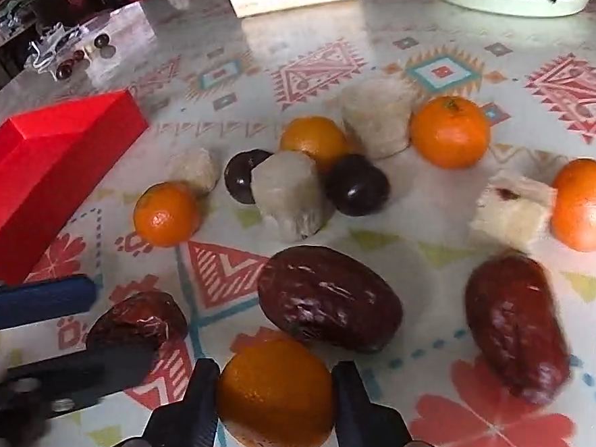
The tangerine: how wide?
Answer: 0.036 m
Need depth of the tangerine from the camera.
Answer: Estimated at 0.104 m.
